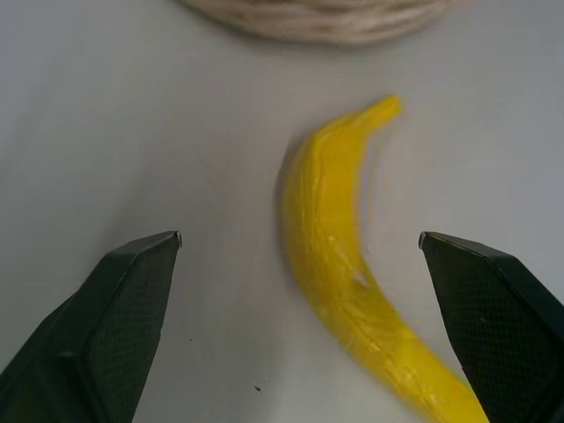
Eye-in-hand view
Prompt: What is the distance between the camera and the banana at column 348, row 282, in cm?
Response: That's 13.2 centimetres.

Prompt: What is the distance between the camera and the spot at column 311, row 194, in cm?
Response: That's 13.9 centimetres.

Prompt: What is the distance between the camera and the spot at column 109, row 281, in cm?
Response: That's 6.4 centimetres.

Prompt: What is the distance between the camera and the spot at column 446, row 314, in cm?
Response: That's 8.9 centimetres.

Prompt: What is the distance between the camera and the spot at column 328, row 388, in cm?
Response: That's 14.4 centimetres.

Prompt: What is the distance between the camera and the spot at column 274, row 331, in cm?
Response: That's 14.6 centimetres.

